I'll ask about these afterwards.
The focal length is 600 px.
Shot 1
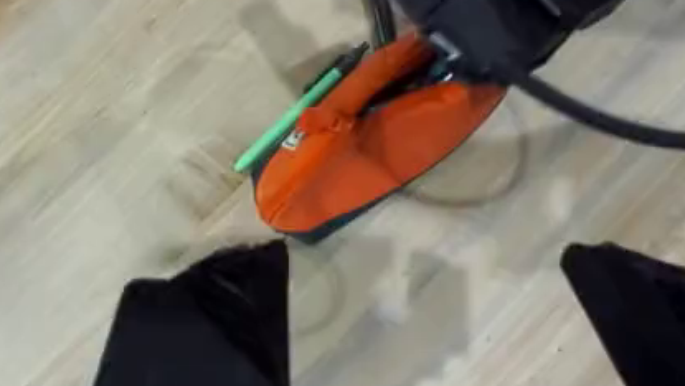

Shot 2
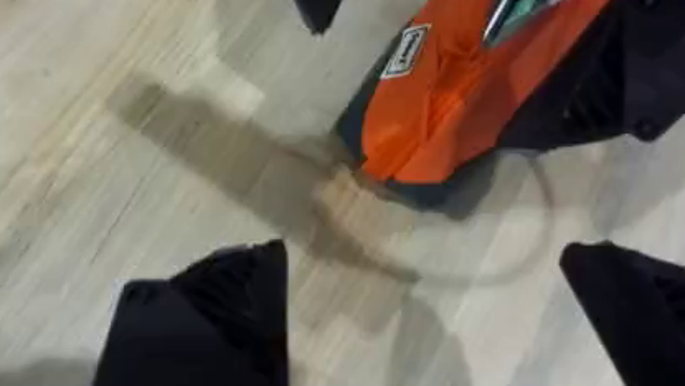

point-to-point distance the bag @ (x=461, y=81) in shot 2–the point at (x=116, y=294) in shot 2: 0.201 meters
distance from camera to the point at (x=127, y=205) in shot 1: 0.453 meters
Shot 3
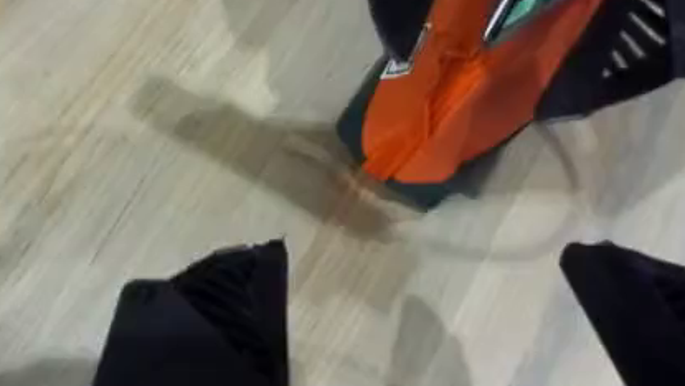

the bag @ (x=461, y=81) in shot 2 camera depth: 0.286 meters
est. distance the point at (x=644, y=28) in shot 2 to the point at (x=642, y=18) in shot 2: 0.003 meters
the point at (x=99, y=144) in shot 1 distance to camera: 0.458 meters
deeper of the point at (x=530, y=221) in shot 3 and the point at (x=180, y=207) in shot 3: the point at (x=530, y=221) in shot 3
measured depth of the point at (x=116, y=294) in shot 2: 0.302 meters
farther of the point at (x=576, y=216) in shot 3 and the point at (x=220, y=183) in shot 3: the point at (x=576, y=216) in shot 3
